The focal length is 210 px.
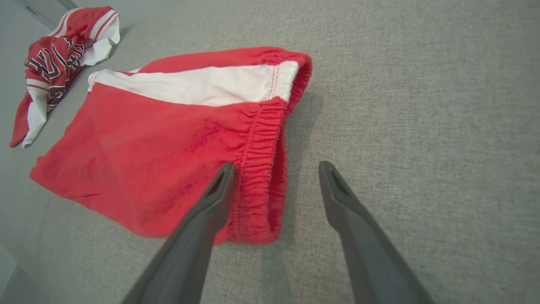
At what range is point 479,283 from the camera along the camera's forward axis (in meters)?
0.09

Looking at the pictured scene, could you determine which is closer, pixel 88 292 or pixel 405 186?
pixel 405 186

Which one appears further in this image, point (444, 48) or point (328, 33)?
point (328, 33)

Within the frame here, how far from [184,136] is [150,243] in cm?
9.0

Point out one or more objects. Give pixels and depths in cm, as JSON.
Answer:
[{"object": "jersey", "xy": [54, 55], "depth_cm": 32.6}, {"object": "garment", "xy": [168, 144], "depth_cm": 14.7}]

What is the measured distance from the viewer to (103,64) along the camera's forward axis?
333 millimetres

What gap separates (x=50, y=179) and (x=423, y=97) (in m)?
0.36

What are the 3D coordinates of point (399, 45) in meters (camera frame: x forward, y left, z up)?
(0.143, -0.091, 0.075)

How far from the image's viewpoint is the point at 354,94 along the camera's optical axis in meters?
0.14

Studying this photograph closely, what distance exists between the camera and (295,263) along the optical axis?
0.12 metres

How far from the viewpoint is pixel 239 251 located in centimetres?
13.0

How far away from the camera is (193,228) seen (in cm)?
6.8

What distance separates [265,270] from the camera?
12.0 centimetres

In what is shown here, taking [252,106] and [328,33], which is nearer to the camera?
[252,106]

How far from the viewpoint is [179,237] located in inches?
2.57

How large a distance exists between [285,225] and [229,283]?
5.0 centimetres

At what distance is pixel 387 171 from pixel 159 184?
0.15m

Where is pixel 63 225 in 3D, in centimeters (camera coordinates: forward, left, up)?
(21.3, 22.3, -8.0)
